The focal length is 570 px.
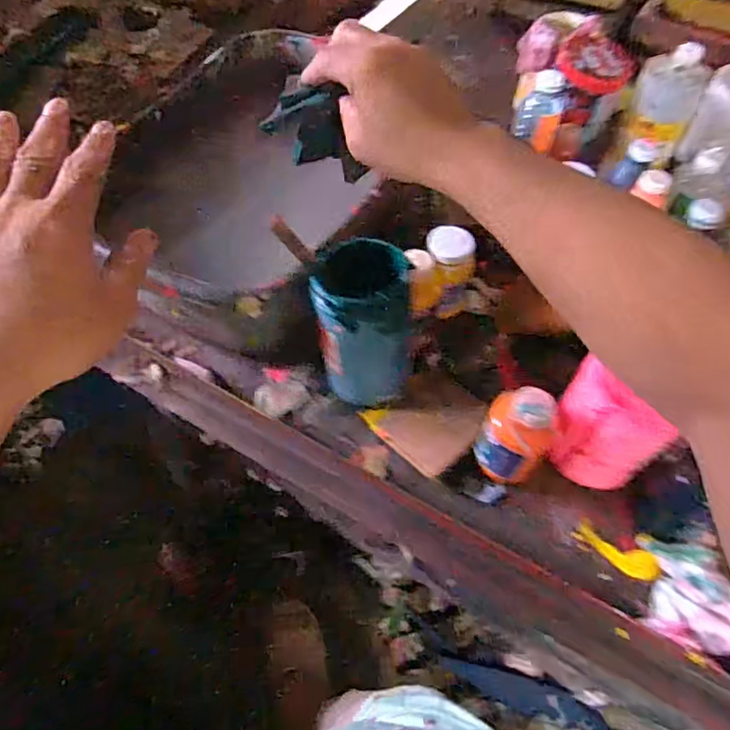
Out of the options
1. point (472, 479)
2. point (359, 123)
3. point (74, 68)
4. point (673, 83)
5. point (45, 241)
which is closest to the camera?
point (45, 241)

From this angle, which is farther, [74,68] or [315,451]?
[74,68]

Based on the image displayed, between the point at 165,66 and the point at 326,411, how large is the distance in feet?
3.838

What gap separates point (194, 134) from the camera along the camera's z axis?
767 mm

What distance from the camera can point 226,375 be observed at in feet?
2.206

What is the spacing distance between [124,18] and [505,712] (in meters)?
1.947

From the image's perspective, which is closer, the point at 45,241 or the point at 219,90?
the point at 45,241

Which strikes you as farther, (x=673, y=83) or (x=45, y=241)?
(x=673, y=83)

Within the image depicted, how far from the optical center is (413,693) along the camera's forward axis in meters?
0.731

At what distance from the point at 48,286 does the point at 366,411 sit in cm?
38.4

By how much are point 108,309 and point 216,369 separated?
1.143 ft

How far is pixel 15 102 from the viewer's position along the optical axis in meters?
1.263

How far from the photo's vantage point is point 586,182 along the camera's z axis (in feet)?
1.094

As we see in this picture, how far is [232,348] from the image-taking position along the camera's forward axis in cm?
67.1

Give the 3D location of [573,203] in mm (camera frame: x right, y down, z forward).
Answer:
(127, -101, 338)

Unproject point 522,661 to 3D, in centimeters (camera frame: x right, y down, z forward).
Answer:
(20.7, 38.1, 78.1)

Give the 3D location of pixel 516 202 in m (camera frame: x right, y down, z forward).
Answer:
(0.100, -0.109, 0.365)

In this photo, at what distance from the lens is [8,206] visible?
0.991ft

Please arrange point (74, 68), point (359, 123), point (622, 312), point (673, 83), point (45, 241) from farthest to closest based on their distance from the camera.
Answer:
point (74, 68) → point (673, 83) → point (359, 123) → point (622, 312) → point (45, 241)

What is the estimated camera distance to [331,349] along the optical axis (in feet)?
1.832

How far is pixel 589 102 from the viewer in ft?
2.420

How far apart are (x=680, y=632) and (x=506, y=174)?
1.435ft

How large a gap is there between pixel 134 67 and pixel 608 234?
1.422 m
